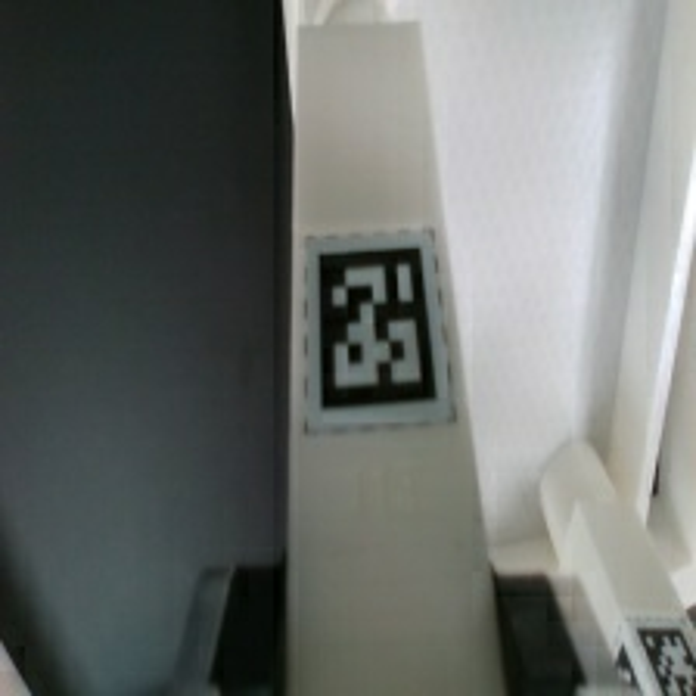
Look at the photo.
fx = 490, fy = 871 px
- depth to the spot at (73, 94): 186 mm
- the spot at (641, 240) observed depth: 218 mm
- estimated depth of the spot at (187, 60): 187 mm
- the spot at (17, 337) ↔ the spot at (73, 94) distance: 70 mm
